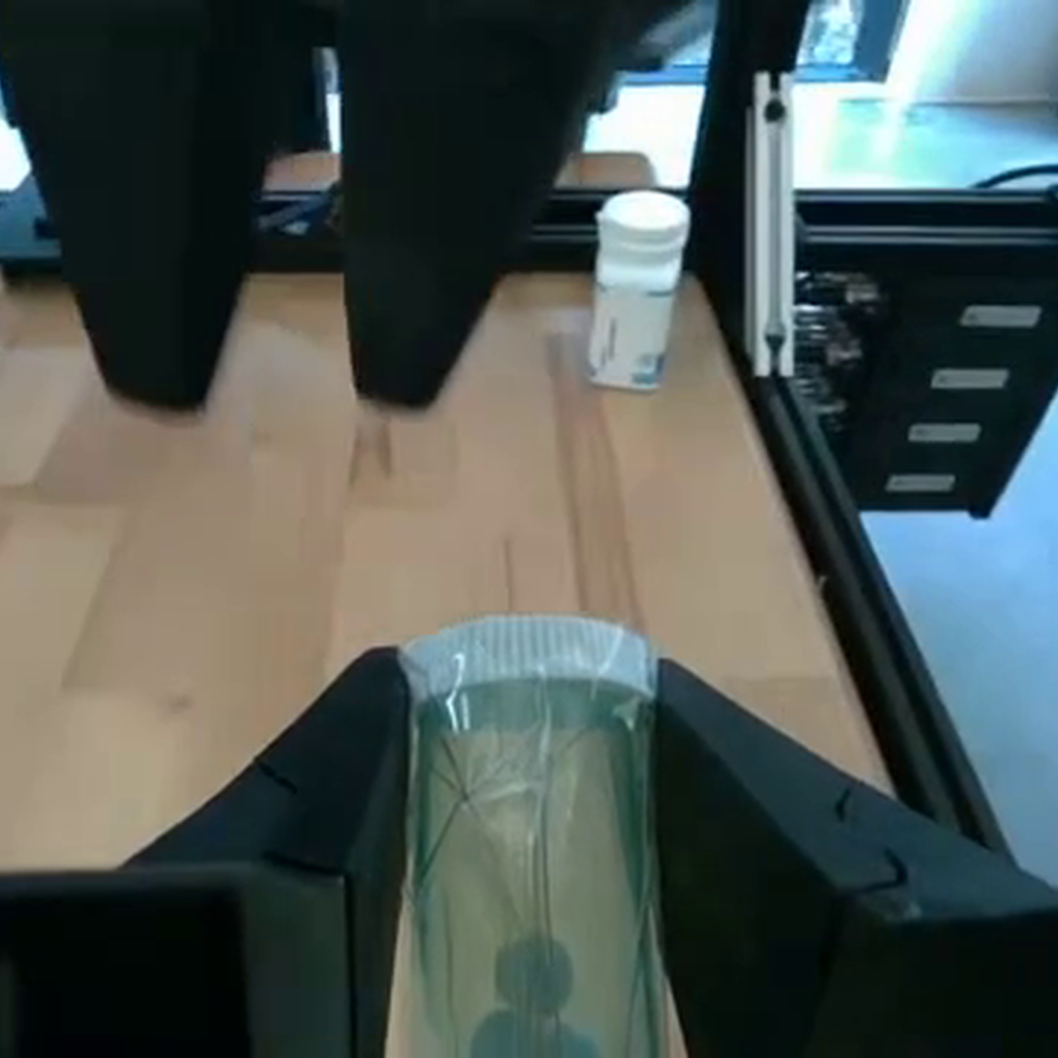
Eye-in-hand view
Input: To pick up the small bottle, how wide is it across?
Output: 1.4in
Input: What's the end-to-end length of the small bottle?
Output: 3.6in
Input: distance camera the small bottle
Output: 16.8in
